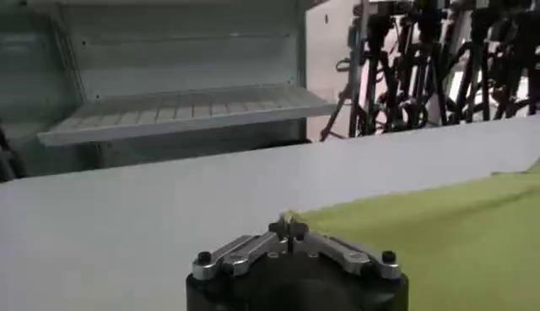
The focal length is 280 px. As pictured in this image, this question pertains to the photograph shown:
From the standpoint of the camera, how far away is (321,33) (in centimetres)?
123.6

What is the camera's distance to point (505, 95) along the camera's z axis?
1.253m

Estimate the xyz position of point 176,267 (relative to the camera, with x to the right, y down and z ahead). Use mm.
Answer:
(-85, 98, 250)

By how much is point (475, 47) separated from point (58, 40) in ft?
5.580

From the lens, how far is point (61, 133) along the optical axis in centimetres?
79.0

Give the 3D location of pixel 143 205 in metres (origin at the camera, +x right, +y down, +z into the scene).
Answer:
(-0.155, 0.057, 0.339)

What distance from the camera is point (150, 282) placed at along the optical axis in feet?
0.771

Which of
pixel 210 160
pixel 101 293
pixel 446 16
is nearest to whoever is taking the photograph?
pixel 101 293

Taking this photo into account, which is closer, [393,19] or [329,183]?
[329,183]

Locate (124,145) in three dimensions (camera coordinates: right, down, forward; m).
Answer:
(-0.619, -0.055, 1.172)

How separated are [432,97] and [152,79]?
134.4cm

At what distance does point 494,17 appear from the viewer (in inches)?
46.82

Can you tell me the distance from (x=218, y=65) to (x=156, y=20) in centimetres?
28.1

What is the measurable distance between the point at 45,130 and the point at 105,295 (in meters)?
0.834

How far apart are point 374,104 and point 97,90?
109.9cm

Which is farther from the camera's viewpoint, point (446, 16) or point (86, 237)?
point (446, 16)

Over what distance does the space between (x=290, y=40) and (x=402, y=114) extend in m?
0.600

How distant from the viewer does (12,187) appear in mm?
388

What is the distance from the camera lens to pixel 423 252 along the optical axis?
25.1cm

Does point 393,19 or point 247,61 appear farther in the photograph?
point 247,61

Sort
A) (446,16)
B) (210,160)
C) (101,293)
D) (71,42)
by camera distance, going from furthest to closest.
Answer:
(446,16)
(71,42)
(210,160)
(101,293)

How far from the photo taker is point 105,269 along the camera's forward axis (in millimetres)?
250

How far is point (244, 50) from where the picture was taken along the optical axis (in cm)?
117.9
